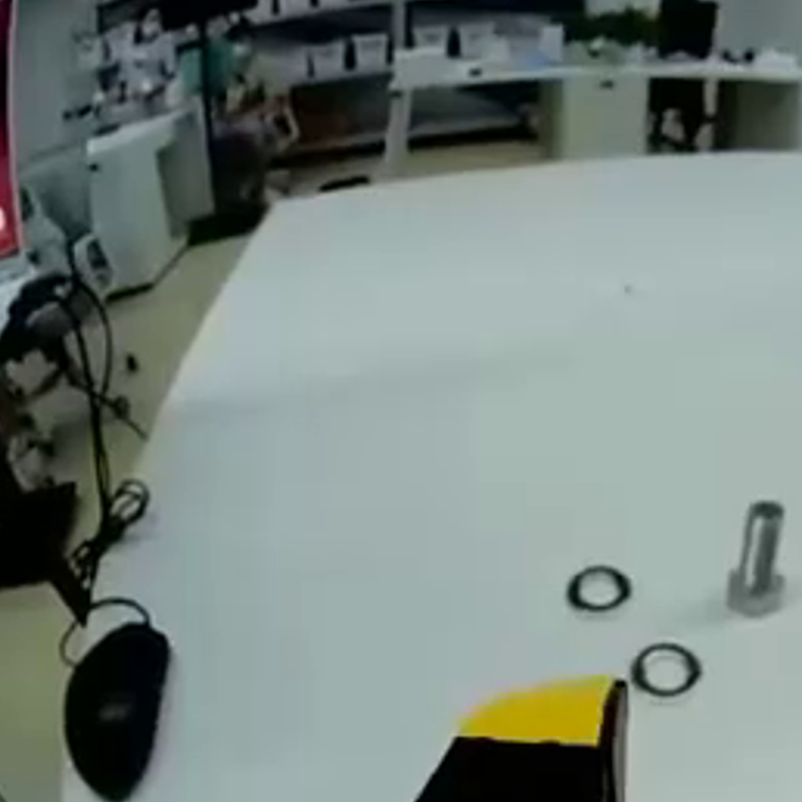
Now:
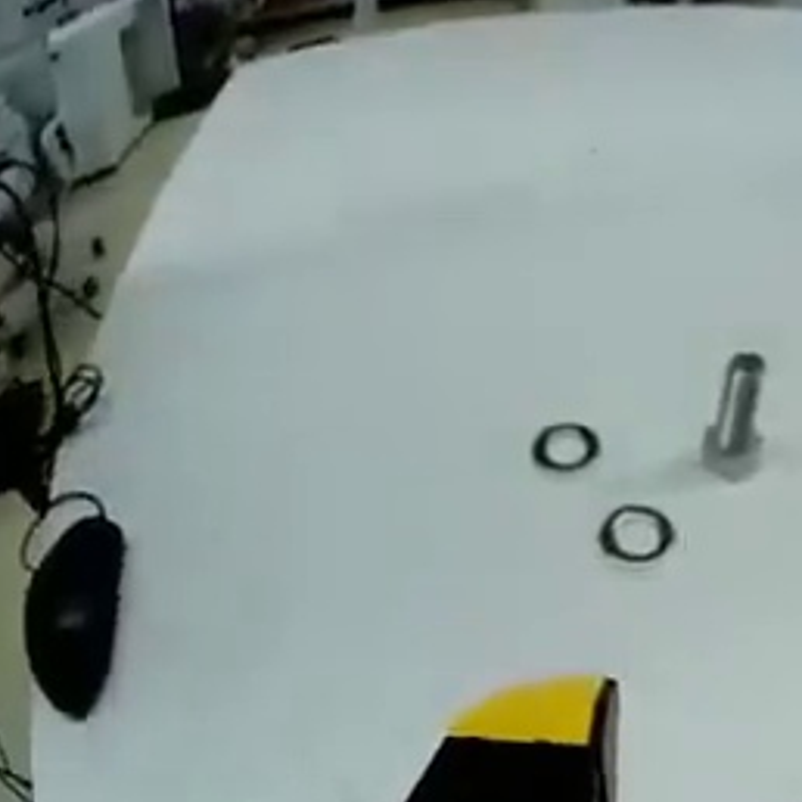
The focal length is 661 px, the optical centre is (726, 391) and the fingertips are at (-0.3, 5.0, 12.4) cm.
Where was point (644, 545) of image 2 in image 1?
[673, 681]
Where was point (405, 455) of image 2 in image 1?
[442, 590]
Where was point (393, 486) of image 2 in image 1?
[430, 618]
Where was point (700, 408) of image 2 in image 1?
[724, 553]
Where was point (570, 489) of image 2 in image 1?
[602, 628]
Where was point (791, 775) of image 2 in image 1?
out of view
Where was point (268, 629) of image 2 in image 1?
[305, 740]
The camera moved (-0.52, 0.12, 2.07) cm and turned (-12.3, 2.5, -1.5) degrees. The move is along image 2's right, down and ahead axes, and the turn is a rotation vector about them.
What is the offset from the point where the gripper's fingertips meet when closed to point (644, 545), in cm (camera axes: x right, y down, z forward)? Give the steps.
In image 1: (673, 681)
Lens distortion: too large to triangulate
Estimated depth: about 31.1 cm
Right of the camera: about -3.9 cm
Down from the camera: about 7.5 cm
Offset = (right, down, depth) - fingertips = (-3.9, 7.5, 31.1) - (-0.3, 5.0, 12.4) = (-3.6, 2.5, 18.7) cm
Is that point where the fingertips would close? no
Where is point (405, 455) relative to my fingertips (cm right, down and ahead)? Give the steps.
In image 1: (442, 590)
Lens distortion: too large to triangulate
Estimated depth: about 32.8 cm
Right of the camera: about -17.4 cm
Down from the camera: about 3.5 cm
Offset = (right, down, depth) - fingertips = (-17.4, 3.5, 32.8) - (-0.3, 5.0, 12.4) = (-17.1, -1.5, 20.4) cm
Is that point where the fingertips would close? no
